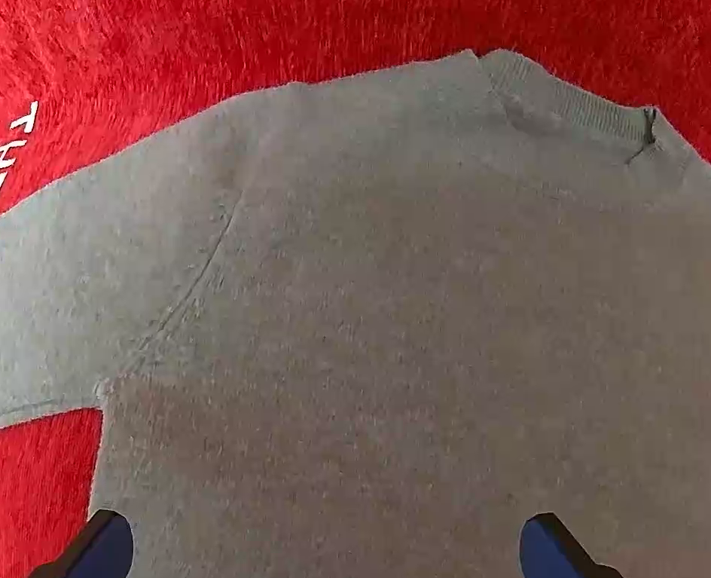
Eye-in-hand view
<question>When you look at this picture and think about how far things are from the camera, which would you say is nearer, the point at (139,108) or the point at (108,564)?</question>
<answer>Comparing how far the point at (139,108) and the point at (108,564) are from the camera, the nearer is the point at (108,564).</answer>
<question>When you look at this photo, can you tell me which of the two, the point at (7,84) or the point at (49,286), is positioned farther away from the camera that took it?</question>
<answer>Looking at the point at (7,84) and the point at (49,286), the one further back is the point at (7,84).</answer>
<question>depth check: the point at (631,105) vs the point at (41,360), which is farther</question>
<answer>When the point at (631,105) and the point at (41,360) are compared by camera distance, the farther is the point at (631,105).</answer>
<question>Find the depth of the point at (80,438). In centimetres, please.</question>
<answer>The point at (80,438) lies at roughly 14.6 centimeters from the camera.</answer>
